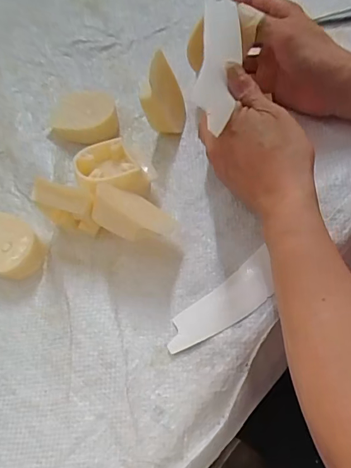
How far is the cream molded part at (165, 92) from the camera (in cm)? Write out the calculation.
Opposite edges: (152, 58), (182, 132)
Physical size ≈ 7.1 cm
Size in the image = √((182 − 152)² + (132 − 58)²) = 80 px
Focal length ≈ 430 px
Distance from the camera = focal length × physical size ÷ size in the image = 430 × 7.1 ÷ 80 = 38.2 cm
